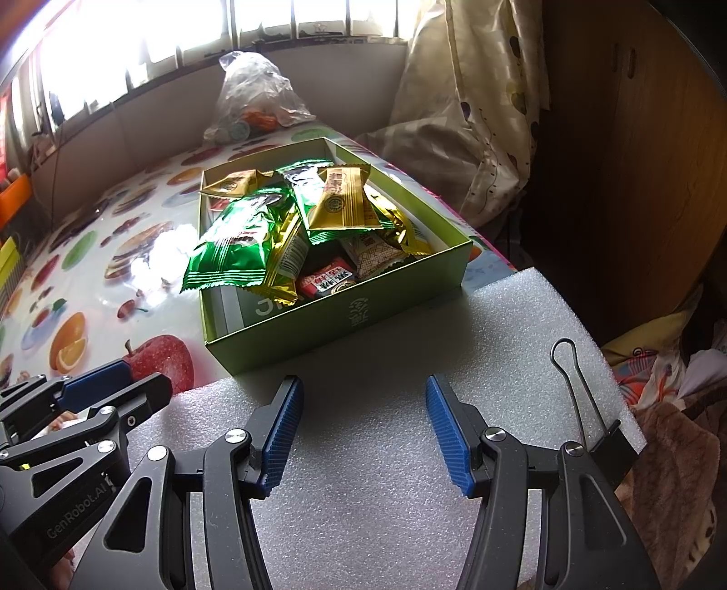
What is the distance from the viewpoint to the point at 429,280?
0.481 feet

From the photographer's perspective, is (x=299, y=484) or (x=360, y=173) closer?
(x=299, y=484)

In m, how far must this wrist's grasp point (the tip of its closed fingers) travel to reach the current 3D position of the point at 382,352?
0.019

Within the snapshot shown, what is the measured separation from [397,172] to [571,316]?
0.775 feet

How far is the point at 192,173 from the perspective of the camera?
35.4 centimetres

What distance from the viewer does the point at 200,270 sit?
13.3 centimetres

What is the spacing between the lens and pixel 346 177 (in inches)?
6.29

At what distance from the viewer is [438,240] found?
171mm

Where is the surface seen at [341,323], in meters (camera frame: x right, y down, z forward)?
(-0.010, 0.007, 0.137)

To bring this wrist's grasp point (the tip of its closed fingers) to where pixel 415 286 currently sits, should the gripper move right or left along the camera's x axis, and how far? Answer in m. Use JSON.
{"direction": "right", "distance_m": 0.026}

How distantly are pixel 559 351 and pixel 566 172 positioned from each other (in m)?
0.692

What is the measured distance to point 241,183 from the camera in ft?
0.648

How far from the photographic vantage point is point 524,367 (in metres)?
0.124

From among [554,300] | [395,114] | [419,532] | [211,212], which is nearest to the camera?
[419,532]

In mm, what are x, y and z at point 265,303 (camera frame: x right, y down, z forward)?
(-59, -3, 164)

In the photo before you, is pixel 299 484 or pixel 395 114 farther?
pixel 395 114

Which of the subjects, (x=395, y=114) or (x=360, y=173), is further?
(x=395, y=114)

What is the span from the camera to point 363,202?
5.87 inches

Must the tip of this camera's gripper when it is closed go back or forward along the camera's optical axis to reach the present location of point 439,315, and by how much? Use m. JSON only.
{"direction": "forward", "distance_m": 0.021}

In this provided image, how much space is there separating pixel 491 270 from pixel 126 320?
28.0 cm

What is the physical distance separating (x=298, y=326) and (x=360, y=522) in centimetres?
9.1

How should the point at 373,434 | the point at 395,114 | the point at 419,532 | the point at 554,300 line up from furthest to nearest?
the point at 395,114, the point at 554,300, the point at 373,434, the point at 419,532

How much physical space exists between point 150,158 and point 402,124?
2.049ft

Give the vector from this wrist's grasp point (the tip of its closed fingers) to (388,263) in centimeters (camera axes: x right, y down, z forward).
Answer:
(1.5, -6.4, 3.6)

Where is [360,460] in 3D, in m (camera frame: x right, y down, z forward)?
(-0.001, 0.064, 0.106)

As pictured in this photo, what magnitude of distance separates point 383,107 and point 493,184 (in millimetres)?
372

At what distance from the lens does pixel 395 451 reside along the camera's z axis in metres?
0.108
